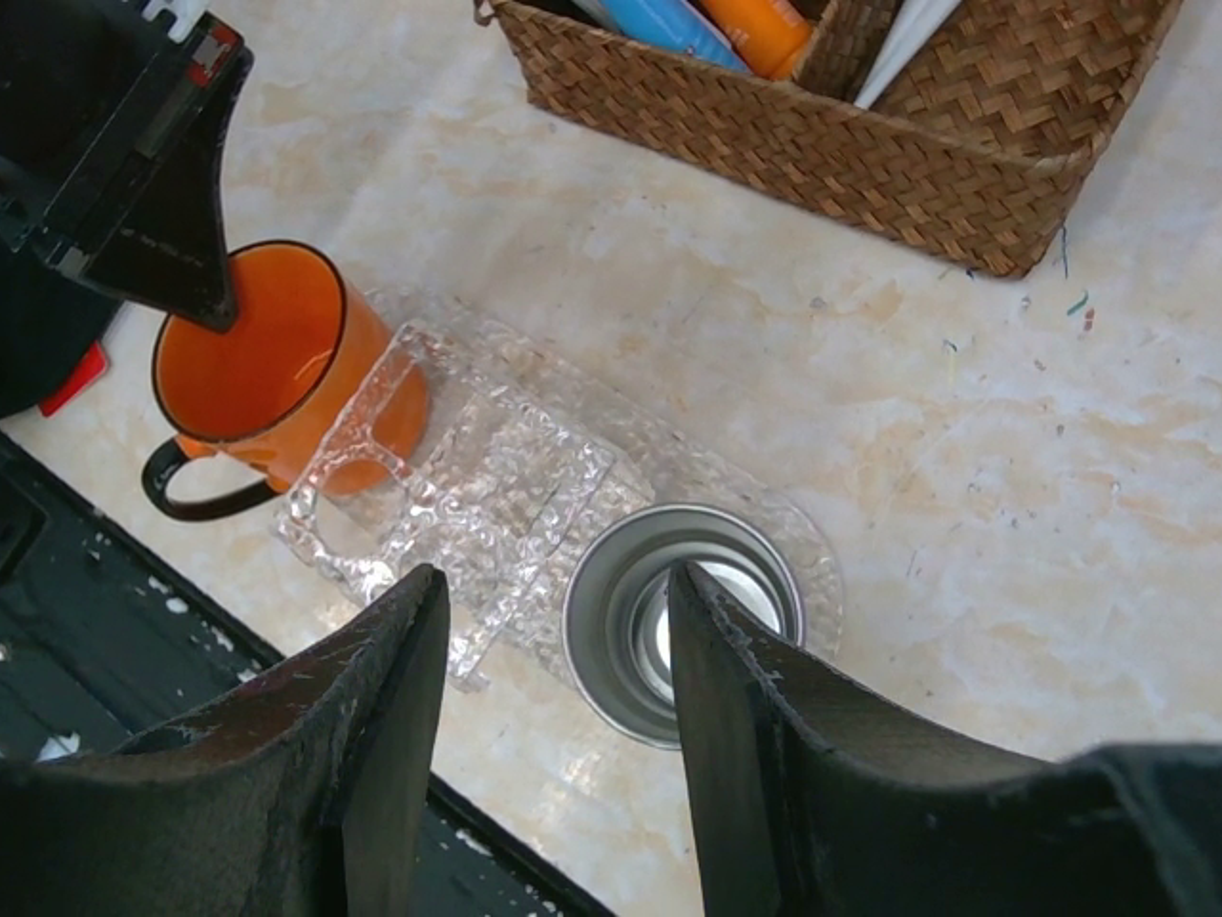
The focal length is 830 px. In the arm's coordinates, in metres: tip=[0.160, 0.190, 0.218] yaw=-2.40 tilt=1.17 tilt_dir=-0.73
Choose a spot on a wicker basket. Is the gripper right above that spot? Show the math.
Wicker basket: pixel (951, 170)
Spot straight below the gripper: (684, 655)
Offset right in the picture ≈ 0.112 m
Offset up in the picture ≈ 0.167 m
Picture right, in the arm's axes = (cos(yaw), sin(yaw)) = (cos(-2.40), sin(-2.40)) = (-0.737, -0.675)
Picture up, in the arm's axes = (-sin(yaw), cos(yaw)) = (0.675, -0.737)
Move = offset right × picture right + offset up × picture up = 0.112 × (-0.737, -0.675) + 0.167 × (0.675, -0.737) = (0.030, -0.199) m
Goal = tip + move = (0.160, 0.190) + (0.030, -0.199) = (0.190, -0.009) m
Length of the move = √(0.030² + (-0.199)²) = 0.201 m
Lined up (within 0.02 m)? 0.201 ≥ 0.02, so no
